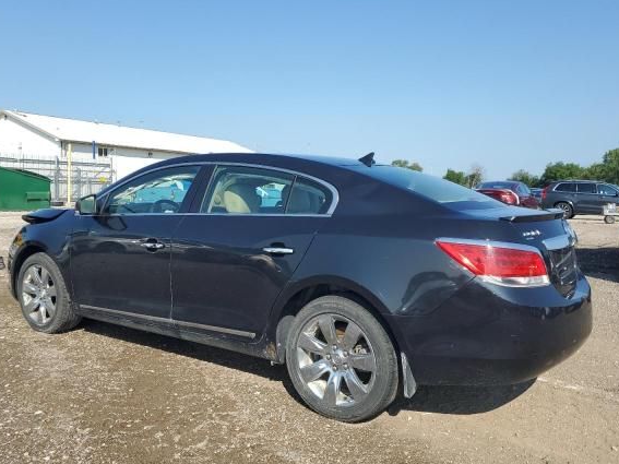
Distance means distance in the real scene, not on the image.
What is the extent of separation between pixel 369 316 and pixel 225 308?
1049 mm

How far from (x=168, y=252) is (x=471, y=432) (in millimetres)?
2298

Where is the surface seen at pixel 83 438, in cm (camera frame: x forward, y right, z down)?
(297, -123, 112)

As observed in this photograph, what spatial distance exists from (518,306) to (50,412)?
9.04ft

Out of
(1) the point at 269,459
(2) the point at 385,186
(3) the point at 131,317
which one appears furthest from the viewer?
(3) the point at 131,317

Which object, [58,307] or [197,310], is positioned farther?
[58,307]

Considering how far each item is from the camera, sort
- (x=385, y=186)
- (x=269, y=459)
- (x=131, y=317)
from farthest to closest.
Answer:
(x=131, y=317)
(x=385, y=186)
(x=269, y=459)

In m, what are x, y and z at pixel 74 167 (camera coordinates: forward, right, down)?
(27.28, -11.67, -3.20)

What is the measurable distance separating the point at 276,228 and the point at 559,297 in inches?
66.7

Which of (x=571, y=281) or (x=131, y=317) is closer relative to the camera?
(x=571, y=281)

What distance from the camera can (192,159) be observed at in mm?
4111

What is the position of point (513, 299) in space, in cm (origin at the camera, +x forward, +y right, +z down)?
(276, 104, 35)

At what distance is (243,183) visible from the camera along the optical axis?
151 inches

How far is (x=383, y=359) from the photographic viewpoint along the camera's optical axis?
302 centimetres

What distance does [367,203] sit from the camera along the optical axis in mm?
3244

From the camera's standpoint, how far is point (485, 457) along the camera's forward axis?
2835mm

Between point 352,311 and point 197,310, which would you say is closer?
point 352,311

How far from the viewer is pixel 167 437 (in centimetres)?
300

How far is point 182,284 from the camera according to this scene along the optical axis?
3780 millimetres

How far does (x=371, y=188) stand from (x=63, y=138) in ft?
129

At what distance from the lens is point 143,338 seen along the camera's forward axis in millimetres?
4728

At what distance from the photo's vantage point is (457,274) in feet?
9.24

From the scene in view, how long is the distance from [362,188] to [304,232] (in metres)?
0.45
